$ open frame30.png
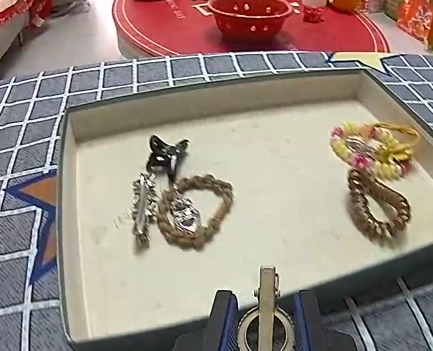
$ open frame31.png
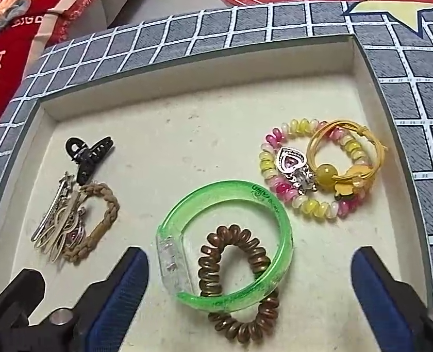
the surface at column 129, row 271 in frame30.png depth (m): 0.226
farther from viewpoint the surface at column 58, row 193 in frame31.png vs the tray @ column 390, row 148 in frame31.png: surface at column 58, row 193 in frame31.png
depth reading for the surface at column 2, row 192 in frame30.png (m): 0.284
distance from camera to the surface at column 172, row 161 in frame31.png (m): 0.220
